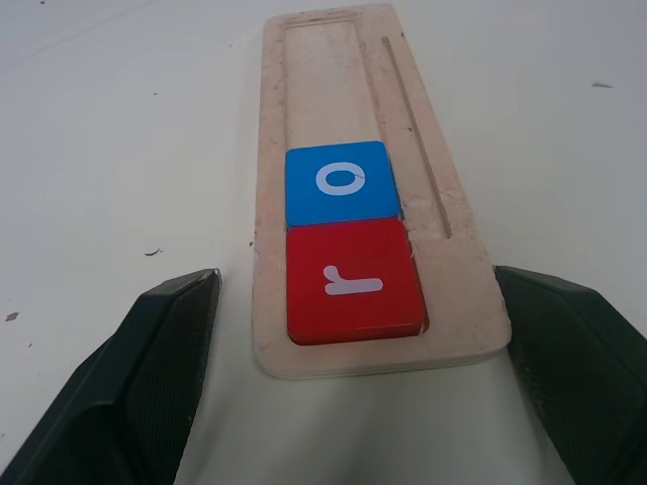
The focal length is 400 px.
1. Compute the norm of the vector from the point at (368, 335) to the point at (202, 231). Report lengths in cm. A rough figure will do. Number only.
6
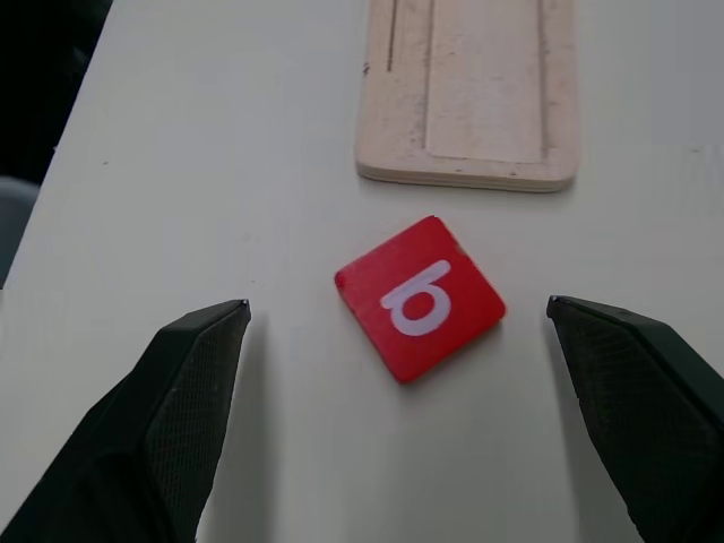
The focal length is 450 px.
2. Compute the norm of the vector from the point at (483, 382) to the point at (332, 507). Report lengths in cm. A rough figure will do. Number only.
4
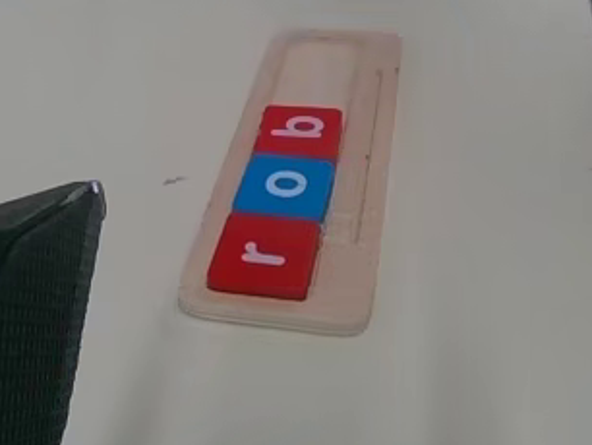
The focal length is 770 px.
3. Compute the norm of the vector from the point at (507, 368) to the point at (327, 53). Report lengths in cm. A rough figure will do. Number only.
19
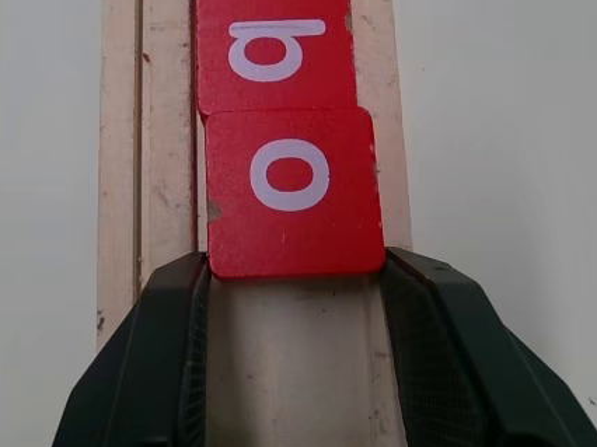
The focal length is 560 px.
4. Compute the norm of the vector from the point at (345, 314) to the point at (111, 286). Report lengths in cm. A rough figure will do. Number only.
4
